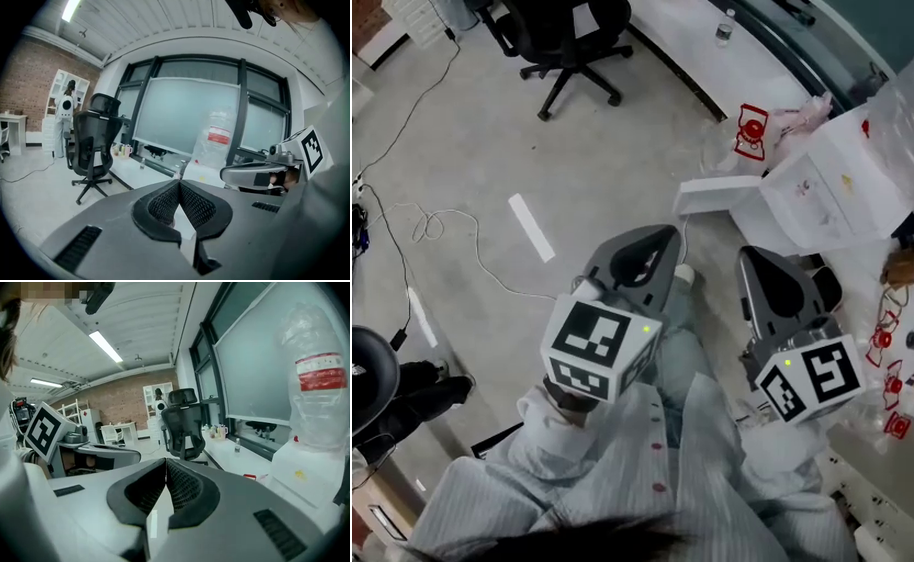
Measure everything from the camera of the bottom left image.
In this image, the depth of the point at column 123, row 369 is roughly 2680 mm.
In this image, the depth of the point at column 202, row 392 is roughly 2262 mm.
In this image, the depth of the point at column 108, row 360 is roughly 2035 mm.
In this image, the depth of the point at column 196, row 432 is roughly 1147 mm.
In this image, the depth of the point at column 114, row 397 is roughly 2995 mm.
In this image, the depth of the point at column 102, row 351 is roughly 1581 mm.
